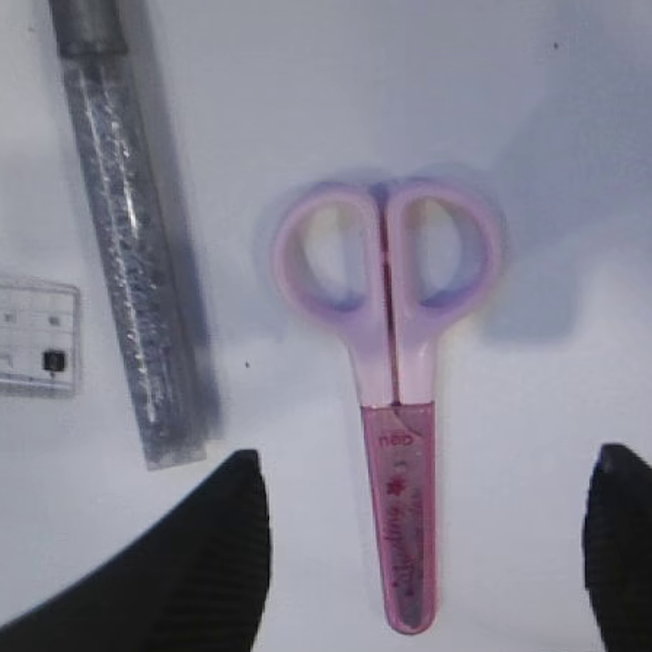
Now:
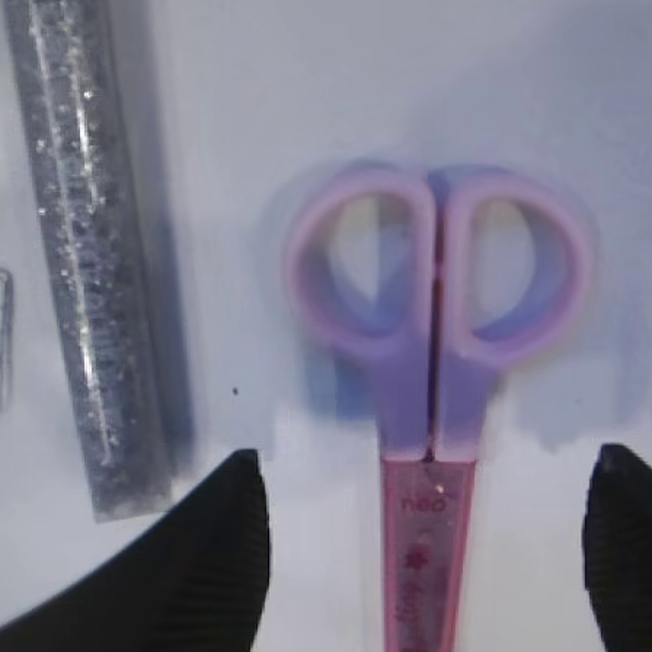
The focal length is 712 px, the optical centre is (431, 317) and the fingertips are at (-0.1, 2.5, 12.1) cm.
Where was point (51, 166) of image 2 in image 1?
[104, 204]
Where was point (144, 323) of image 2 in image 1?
[175, 313]
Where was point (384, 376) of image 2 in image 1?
[354, 341]
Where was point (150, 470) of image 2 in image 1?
[187, 427]
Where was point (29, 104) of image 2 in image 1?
[87, 162]
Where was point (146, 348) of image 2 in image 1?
[177, 331]
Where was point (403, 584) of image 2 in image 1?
[388, 509]
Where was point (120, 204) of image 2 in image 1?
[152, 226]
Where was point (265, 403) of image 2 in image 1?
[270, 373]
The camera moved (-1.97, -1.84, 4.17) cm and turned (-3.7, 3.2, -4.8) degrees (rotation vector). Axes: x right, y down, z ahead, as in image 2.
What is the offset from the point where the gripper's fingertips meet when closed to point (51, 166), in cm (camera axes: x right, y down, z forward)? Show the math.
Same point in image 1: (104, 204)
Lens distortion: small
Without the rotation = (104, 204) rotated by (3.7, -3.2, 4.8) degrees = (63, 123)
Shift in y = 123 - 166 = -43 px
Pixels from centre = 123 - 317 = -194 px
Depth = (focal length · move down - pixels from centre · move ahead) / shift = (712 · (-1.84) - (-194) · 4.17) / (-43) = (-1310.08 - (-808.98)) / (-43) = -501.1 / (-43) = 11.7 cm
Right of the camera = (x - centre x) · depth / focal length = (51 - 431) · 11.7 / 712 = -6.2 cm
Down from the camera = (y - centre y) · depth / focal length = (166 - 317) · 11.7 / 712 = -2.5 cm
From the fingertips = (right, down, depth) - fingertips = (-6.2, -2.5, 11.7) - (-0.1, 2.5, 12.1) = (-6.1, -5.0, -0.4) cm
Between the fingers? no
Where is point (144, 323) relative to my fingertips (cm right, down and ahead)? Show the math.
Same point in image 1: (175, 313)
Lens distortion: small
Without the rotation = (175, 313) rotated by (3.7, -3.2, 4.8) degrees = (131, 243)
Shift in y = 243 - 323 = -80 px
Pixels from centre = 243 - 317 = -74 px
Depth = (focal length · move down - pixels from centre · move ahead) / shift = (712 · (-1.84) - (-74) · 4.17) / (-80) = (-1310.08 - (-308.58)) / (-80) = -1001.5 / (-80) = 12.5 cm
Right of the camera = (x - centre x) · depth / focal length = (144 - 431) · 12.5 / 712 = -5.0 cm
Down from the camera = (y - centre y) · depth / focal length = (323 - 317) · 12.5 / 712 = 0.1 cm
From the fingertips = (right, down, depth) - fingertips = (-5.0, 0.1, 12.5) - (-0.1, 2.5, 12.1) = (-4.9, -2.4, 0.4) cm
Between the fingers? no
